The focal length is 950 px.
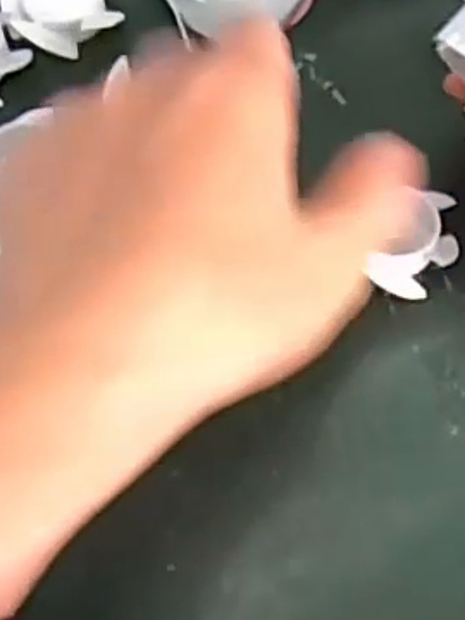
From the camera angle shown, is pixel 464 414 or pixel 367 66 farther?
pixel 367 66

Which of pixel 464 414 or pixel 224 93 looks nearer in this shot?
pixel 224 93

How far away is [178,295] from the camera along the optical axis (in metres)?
0.189

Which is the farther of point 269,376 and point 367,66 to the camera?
point 367,66

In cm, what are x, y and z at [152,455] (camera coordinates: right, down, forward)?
(-1.5, 2.8, 18.8)

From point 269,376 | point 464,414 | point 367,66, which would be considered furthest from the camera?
point 367,66

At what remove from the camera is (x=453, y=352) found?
28.5cm

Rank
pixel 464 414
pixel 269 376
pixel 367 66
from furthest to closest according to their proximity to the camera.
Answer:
pixel 367 66 → pixel 464 414 → pixel 269 376

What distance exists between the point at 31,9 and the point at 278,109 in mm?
148

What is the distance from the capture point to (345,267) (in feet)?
0.705

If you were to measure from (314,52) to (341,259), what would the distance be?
14.4 cm

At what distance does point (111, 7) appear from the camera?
345 mm

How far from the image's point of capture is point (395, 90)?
1.076 ft

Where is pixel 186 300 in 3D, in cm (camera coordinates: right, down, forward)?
(-0.9, -0.2, 19.0)

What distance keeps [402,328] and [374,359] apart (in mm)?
13

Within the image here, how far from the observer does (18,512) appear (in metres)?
0.176

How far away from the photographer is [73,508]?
0.182 m

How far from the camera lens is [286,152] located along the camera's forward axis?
21.8 centimetres

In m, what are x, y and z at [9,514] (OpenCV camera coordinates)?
(-0.039, 0.036, 0.175)

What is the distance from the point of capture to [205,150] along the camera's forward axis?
0.658 feet

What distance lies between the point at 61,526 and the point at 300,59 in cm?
20.4

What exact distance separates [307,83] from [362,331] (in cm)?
9.4

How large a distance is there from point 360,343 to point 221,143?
105 millimetres
